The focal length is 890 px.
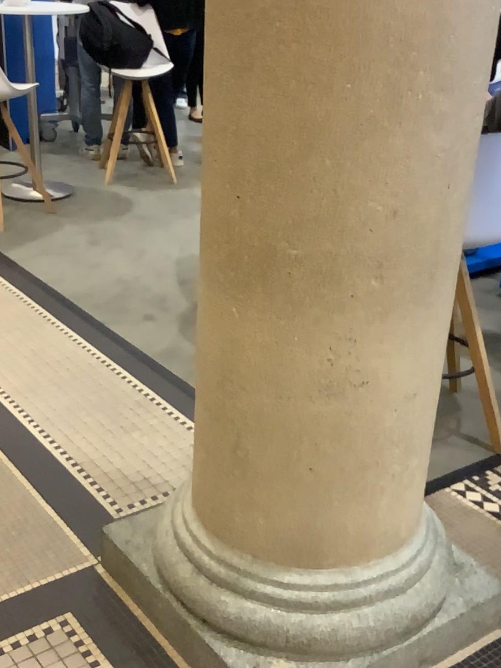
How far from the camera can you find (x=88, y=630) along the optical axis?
206cm

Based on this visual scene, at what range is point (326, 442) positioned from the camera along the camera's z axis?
1.76 metres

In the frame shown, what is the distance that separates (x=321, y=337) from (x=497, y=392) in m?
1.83

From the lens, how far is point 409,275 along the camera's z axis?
166cm

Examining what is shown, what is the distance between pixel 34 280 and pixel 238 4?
9.35ft

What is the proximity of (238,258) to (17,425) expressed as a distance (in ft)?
4.82

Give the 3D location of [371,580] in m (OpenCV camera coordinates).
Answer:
(0.26, 0.53, 1.92)

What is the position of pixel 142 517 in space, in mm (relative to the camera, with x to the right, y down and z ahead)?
(-274, 466, 2255)

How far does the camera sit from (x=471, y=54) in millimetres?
1530

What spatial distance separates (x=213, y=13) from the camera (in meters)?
1.55

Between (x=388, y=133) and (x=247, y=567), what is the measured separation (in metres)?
0.95

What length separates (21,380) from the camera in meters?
3.20

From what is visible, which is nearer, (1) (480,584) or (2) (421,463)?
(2) (421,463)

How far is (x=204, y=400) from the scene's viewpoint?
6.08 feet

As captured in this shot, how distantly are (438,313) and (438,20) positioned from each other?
551 mm

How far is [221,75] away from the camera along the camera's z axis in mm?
1593

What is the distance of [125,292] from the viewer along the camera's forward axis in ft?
13.3

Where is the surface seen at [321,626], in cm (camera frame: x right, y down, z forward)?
(15, 61, 186)

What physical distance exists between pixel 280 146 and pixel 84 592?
1234 mm
